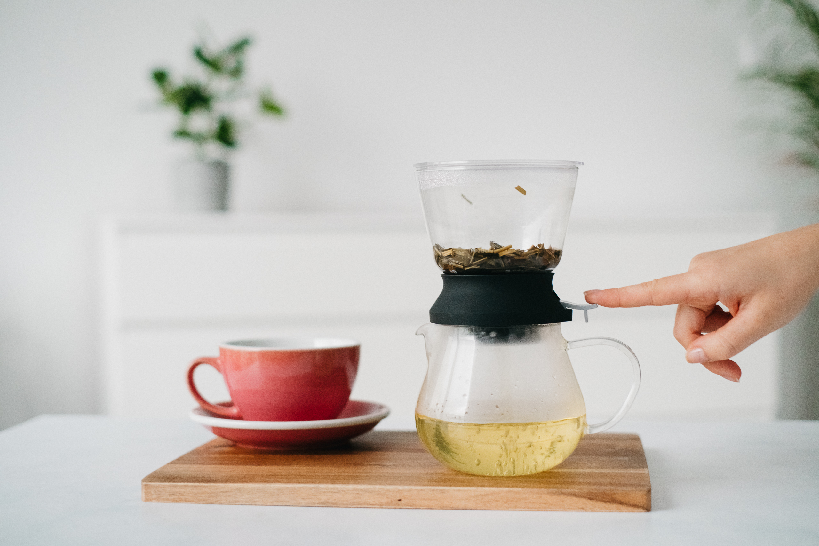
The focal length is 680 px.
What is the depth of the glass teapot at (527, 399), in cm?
61.1
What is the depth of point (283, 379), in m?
0.715
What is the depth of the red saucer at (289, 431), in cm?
70.0
